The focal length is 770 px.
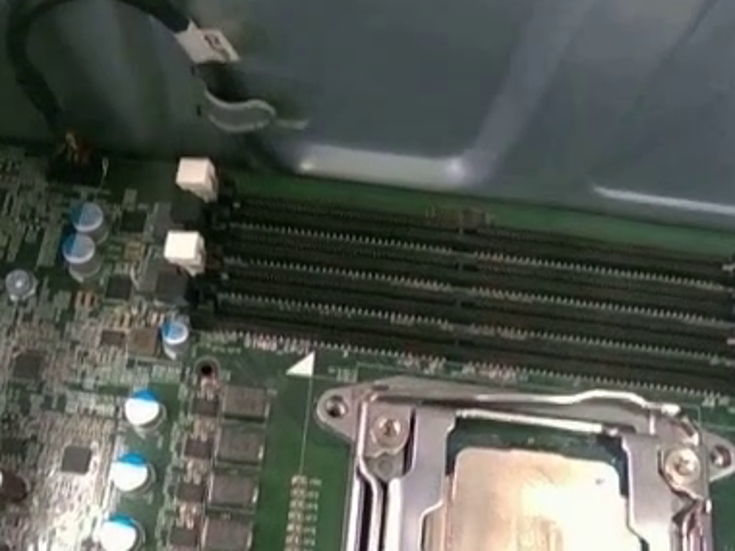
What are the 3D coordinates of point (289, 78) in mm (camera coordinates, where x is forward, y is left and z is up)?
(181, 18, 45)

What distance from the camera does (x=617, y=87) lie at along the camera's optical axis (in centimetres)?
17.4

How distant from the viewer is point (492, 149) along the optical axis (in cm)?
19.9

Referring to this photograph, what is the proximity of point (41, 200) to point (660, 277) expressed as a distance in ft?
0.53

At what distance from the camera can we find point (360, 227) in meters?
0.20

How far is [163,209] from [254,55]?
0.155 feet

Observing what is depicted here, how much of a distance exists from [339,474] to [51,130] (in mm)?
106

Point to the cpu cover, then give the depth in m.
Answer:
(382, 505), 0.170 m

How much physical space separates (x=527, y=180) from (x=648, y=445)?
2.87 inches

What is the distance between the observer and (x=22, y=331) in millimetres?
180

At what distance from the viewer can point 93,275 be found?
189 mm

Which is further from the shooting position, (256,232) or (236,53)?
(256,232)

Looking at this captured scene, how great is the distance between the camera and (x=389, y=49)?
0.17 metres

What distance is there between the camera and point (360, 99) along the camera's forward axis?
0.19 metres

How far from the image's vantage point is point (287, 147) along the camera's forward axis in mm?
205

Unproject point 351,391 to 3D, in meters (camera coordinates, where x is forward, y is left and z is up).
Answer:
(0.184, 0.004, -0.028)

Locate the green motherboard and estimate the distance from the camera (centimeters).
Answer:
[258, 519], 17.0 centimeters
